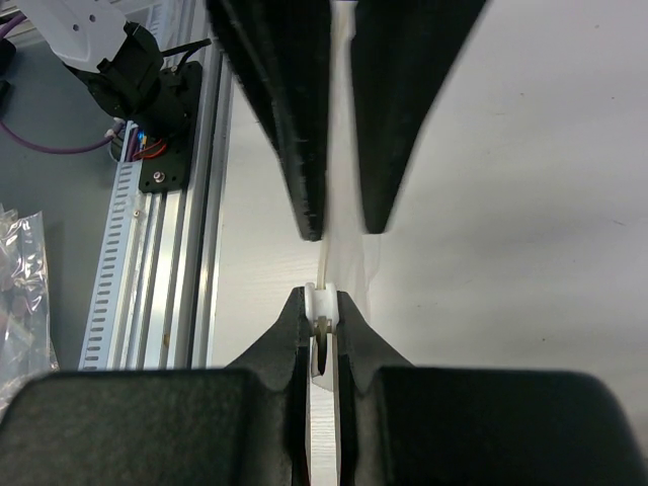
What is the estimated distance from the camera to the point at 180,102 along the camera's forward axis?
514mm

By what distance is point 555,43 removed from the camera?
1.372ft

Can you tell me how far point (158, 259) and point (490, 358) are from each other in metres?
0.38

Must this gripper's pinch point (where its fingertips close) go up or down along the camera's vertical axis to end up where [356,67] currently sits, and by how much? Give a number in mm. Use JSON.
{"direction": "up", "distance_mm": 75}

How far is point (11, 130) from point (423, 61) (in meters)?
0.79

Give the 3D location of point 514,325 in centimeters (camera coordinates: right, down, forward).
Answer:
(16.1, 6.7, 34.0)

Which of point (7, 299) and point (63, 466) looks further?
point (7, 299)

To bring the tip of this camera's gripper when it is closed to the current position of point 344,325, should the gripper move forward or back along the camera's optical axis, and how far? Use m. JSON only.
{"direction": "back", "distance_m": 0.043}

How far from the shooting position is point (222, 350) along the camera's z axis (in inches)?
16.20

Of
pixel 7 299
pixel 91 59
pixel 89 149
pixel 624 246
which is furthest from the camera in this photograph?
pixel 89 149

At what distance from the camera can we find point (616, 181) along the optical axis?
0.35m

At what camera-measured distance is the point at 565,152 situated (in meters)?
0.38

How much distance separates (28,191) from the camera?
582 millimetres

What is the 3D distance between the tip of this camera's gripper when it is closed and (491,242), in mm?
270

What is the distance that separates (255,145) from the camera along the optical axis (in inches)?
19.30

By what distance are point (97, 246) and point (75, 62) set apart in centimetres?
22.7

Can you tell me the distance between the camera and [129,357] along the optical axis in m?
0.44

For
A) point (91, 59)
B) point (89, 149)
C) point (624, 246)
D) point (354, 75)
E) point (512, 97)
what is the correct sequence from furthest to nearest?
point (89, 149), point (512, 97), point (91, 59), point (624, 246), point (354, 75)

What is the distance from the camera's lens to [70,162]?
578 mm

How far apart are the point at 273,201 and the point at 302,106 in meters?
0.37

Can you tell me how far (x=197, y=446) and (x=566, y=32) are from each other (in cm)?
52.9

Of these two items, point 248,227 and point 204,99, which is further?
point 204,99

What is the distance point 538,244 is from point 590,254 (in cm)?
4.2

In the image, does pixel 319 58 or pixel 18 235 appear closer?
pixel 319 58

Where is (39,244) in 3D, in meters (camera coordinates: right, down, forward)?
(-0.383, -0.004, 0.521)

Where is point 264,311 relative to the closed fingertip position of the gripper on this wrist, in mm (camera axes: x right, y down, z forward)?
(-64, 47, 263)

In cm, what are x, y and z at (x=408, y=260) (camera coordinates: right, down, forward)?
(7.8, 1.3, 38.6)
